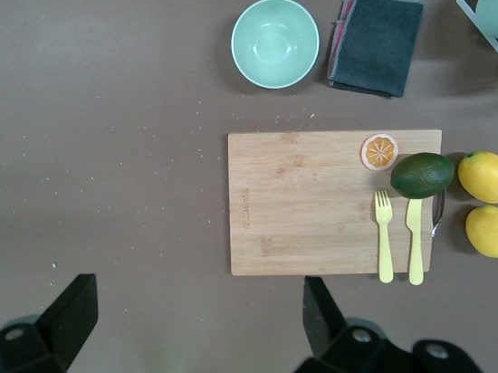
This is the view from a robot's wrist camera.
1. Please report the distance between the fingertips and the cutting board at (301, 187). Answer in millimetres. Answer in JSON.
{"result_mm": 410}
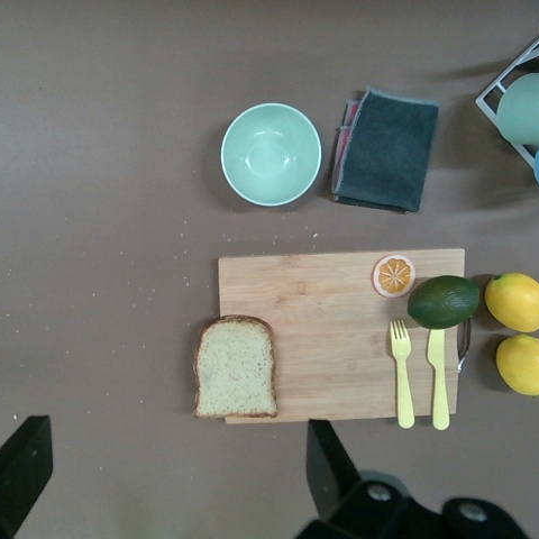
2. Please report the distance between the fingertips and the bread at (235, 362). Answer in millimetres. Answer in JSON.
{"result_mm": 426}
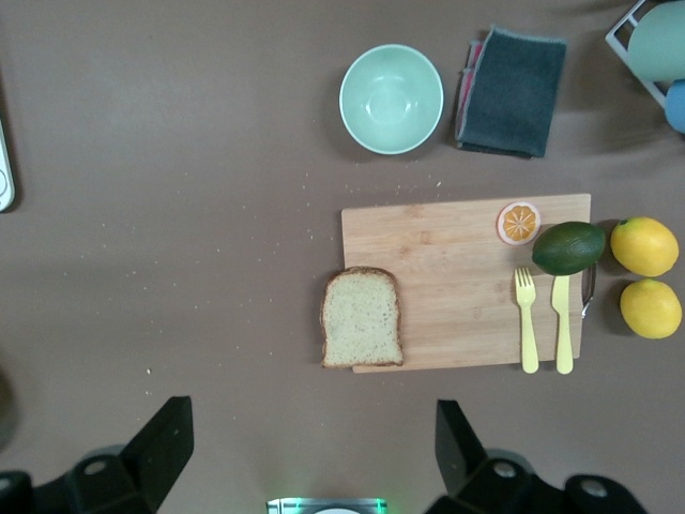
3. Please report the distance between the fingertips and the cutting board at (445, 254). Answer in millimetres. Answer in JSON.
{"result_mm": 426}
